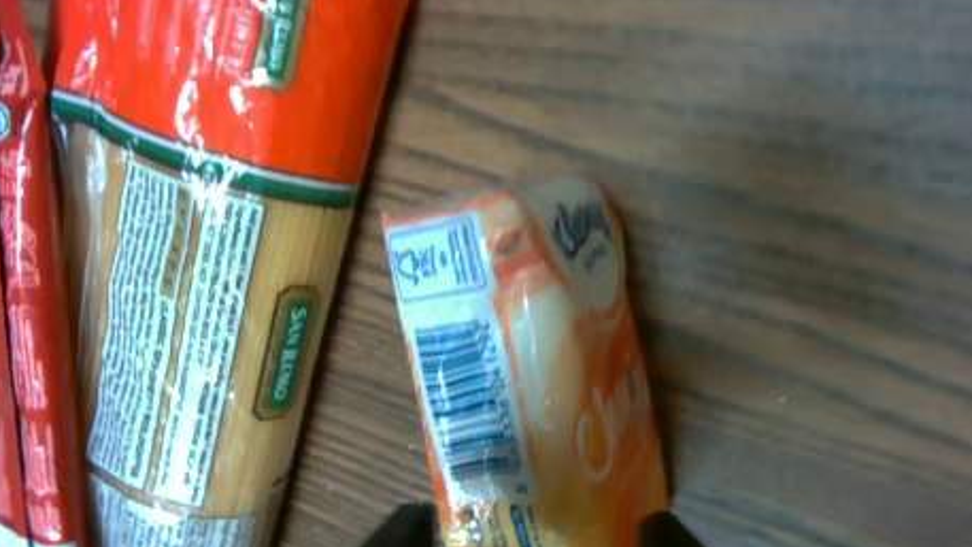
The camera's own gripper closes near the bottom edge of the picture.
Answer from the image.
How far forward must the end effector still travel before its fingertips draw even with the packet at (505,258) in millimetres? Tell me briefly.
21 mm in the pointing direction.
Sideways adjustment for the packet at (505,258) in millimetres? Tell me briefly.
Something like 5 mm to the left.
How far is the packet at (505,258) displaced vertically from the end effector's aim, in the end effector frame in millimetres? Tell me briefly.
Moving 34 mm up aligns it.
